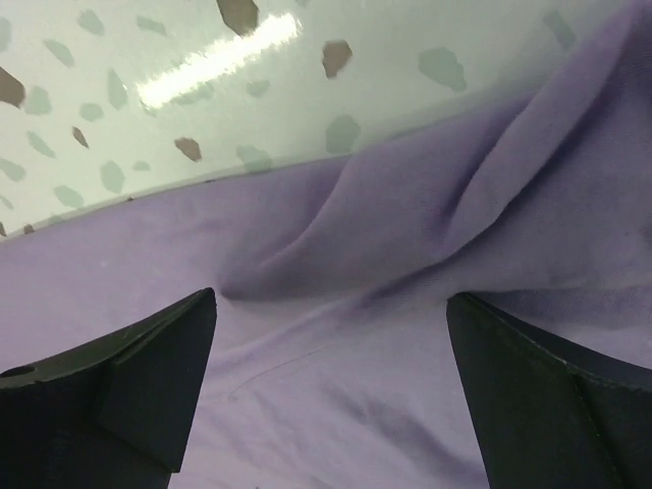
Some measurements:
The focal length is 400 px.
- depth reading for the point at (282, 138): 138mm
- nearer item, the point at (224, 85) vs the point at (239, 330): the point at (224, 85)
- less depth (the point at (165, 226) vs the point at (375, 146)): the point at (375, 146)
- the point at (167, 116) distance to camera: 146mm
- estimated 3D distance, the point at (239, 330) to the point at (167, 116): 100mm
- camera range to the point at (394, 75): 117mm
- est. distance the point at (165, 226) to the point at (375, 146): 102mm
